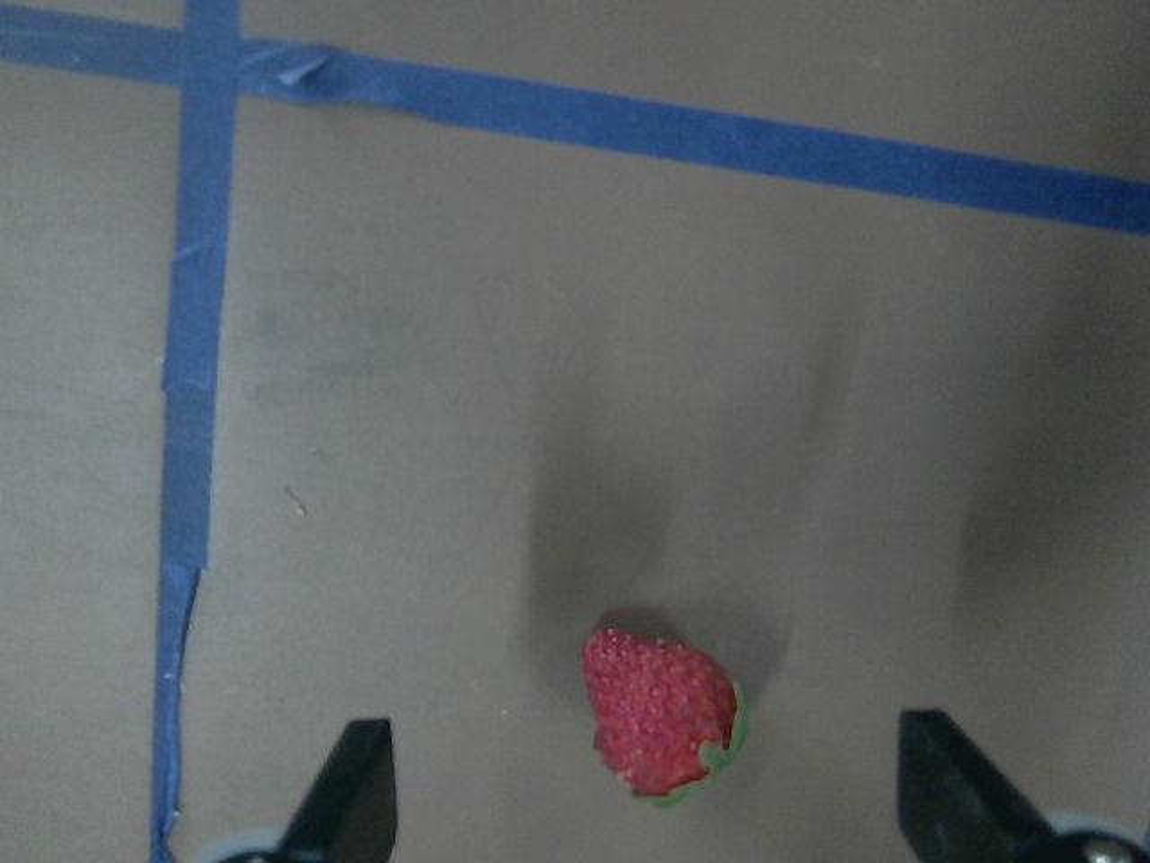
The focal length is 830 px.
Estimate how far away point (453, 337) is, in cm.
16.9
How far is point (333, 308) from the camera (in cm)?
16.7
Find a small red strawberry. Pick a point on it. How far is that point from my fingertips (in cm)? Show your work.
Where the fingertips would meet: at (641, 734), depth ≈ 16.0 cm
Small red strawberry: at (665, 702), depth ≈ 16.6 cm
Ahead = object depth − fingertip depth = 16.6 − 16.0 = 0.6 cm
Right of the fingertips ≈ 0.5 cm
Down from the fingertips ≈ -0.5 cm
Distance = √(ahead² + right² + down²) = √(0.6² + 0.5² + (-0.5)²) = 0.9 cm
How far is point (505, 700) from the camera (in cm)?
19.0
